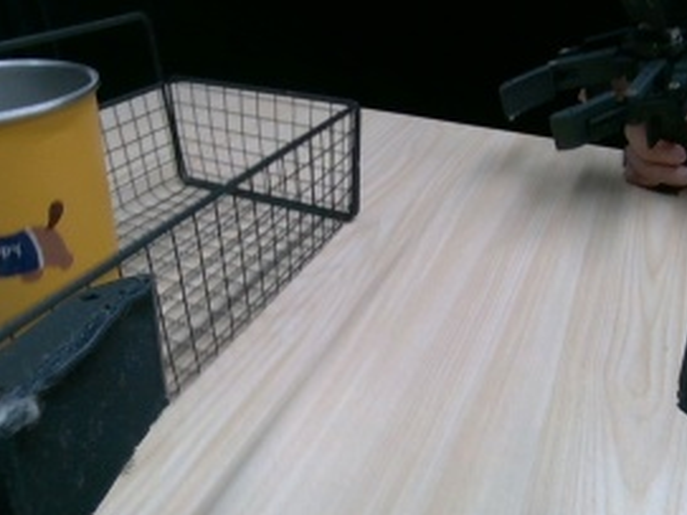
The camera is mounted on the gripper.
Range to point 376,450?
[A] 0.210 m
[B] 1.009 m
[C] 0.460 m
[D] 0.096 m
A
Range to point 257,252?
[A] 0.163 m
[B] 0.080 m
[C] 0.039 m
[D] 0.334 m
D
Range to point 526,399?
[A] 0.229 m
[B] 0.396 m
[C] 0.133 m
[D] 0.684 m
A
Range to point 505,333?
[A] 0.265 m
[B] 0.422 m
A
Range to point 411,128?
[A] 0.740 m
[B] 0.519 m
B
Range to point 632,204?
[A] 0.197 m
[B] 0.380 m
B
